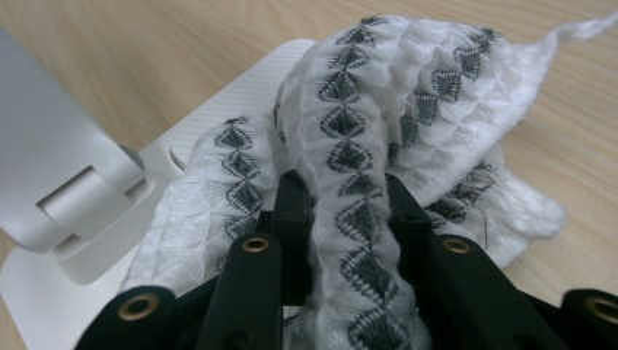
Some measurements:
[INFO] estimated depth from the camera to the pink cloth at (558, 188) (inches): No pink cloth in view
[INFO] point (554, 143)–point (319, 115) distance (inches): 5.0
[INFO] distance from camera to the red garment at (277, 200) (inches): No red garment in this image
